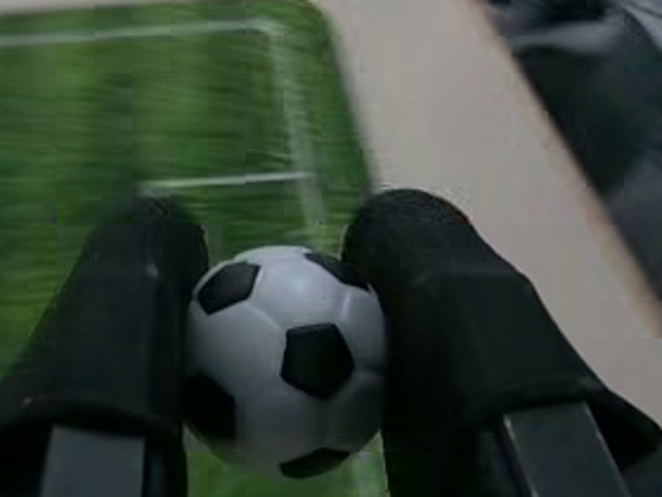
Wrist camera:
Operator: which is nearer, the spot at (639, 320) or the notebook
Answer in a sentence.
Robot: This image doesn't seem to have a notebook in it.
Operator: Say the depth of the spot at (556, 207). Tell me briefly.
Robot: 18.2 centimeters or so.
